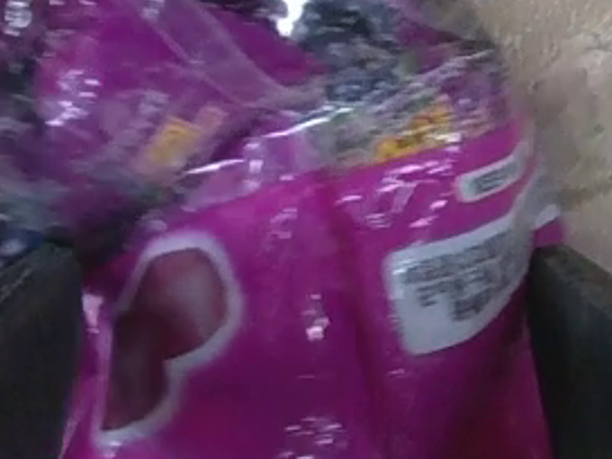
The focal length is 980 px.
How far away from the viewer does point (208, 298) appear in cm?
12.0

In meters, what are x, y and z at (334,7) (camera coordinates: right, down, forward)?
(0.003, -0.026, 0.111)

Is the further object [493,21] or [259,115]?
[493,21]

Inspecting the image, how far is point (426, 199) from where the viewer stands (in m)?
0.114

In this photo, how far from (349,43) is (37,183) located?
0.041m

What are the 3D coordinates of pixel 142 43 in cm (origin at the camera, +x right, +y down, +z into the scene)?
(-1.8, -2.1, 10.8)

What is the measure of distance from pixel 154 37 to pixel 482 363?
0.060m

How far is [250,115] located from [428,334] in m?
0.035

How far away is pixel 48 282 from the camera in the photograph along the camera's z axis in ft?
0.414

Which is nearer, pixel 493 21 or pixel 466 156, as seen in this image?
pixel 466 156

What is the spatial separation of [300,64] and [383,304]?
30 millimetres

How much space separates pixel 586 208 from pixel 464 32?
4.9cm

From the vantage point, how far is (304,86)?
0.113 m

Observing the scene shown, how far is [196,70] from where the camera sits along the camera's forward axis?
11.0 centimetres

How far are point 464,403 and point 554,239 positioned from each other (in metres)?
0.032

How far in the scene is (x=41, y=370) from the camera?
12.7 centimetres

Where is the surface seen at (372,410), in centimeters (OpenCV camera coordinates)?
(0.8, 2.2, 12.3)

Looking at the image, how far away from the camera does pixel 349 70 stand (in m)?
0.113

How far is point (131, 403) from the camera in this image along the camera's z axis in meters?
0.127

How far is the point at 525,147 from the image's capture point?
122mm
